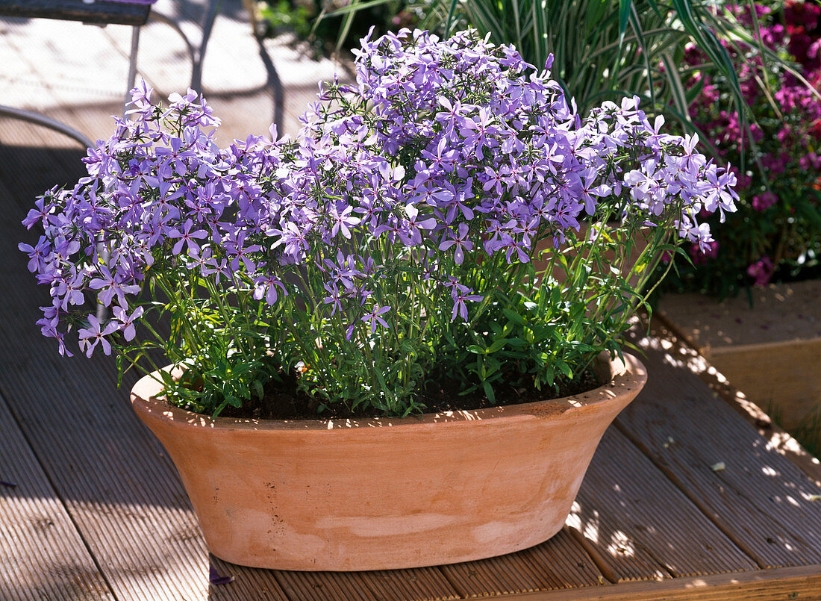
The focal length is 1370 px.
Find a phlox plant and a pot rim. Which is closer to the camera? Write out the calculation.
Phlox plant: pixel (375, 237), depth ≈ 100.6 cm
Pot rim: pixel (533, 409), depth ≈ 113.1 cm
Compare the depths: 100.6 < 113.1
Answer: phlox plant
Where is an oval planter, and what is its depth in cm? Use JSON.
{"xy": [386, 478], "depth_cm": 114.2}
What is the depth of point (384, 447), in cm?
111.9
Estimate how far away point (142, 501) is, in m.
1.268
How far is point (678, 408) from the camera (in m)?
1.478
